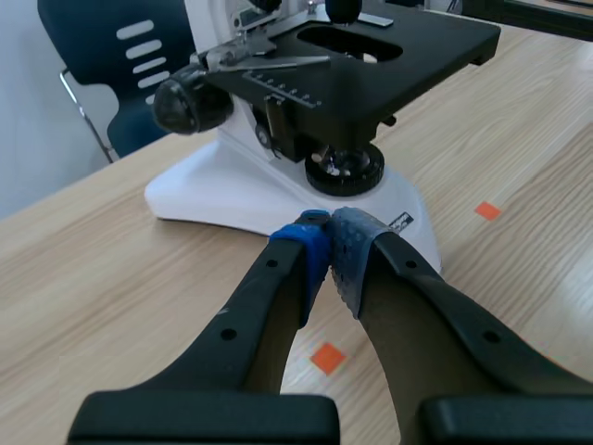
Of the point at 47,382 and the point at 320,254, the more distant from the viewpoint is the point at 47,382.
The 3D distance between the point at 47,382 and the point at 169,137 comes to 13.3 inches.
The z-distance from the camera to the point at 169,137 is 20.1 inches.
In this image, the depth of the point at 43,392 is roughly 11.1 inches.
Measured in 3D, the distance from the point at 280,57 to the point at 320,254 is 6.1 inches.
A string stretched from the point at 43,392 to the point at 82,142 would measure 40.2 inches.
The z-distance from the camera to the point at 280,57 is 8.8 inches.
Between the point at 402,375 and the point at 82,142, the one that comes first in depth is the point at 402,375.
